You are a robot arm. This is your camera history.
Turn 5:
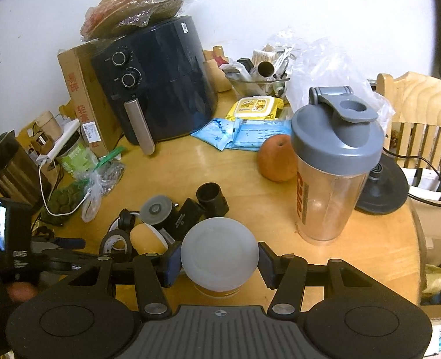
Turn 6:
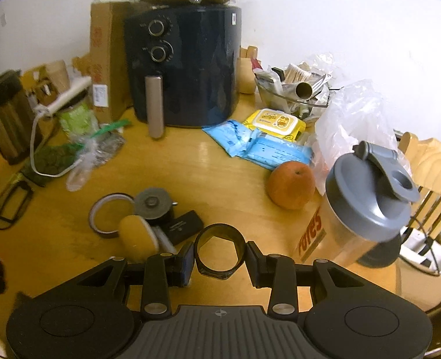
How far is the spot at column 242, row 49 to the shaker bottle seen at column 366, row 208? 65.5 cm
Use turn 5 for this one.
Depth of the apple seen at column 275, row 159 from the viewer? 33.2 cm
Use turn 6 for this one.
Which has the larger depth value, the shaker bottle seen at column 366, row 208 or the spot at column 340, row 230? The spot at column 340, row 230
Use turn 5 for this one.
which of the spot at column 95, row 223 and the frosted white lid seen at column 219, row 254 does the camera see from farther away The spot at column 95, row 223
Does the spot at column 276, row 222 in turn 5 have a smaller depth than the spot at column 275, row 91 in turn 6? Yep
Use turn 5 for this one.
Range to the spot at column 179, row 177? 43.6 cm
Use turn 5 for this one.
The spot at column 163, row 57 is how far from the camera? 38.8 cm
